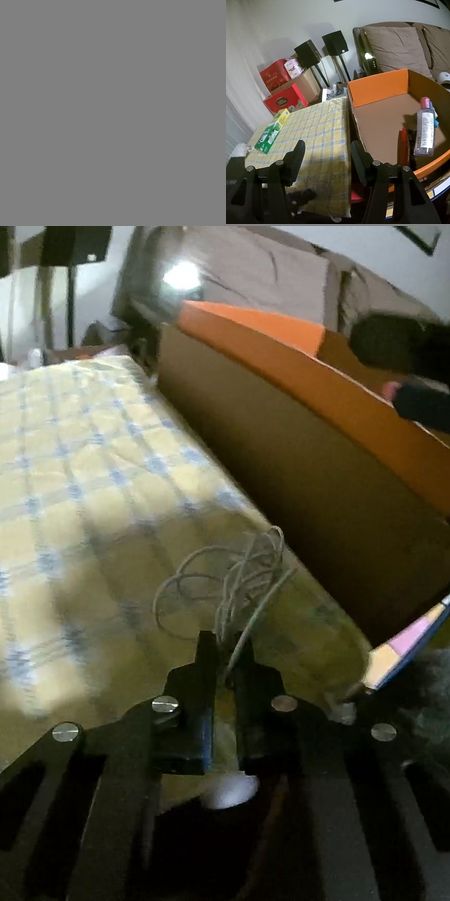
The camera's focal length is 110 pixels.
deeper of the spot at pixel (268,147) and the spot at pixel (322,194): the spot at pixel (268,147)
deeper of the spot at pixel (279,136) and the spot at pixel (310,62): the spot at pixel (310,62)
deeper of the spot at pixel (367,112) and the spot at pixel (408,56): the spot at pixel (408,56)
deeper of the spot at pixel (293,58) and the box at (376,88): the spot at pixel (293,58)
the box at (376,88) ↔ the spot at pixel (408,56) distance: 26.1 inches
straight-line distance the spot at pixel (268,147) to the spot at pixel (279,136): 2.7 inches
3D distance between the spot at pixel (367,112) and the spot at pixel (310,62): 27.6 inches
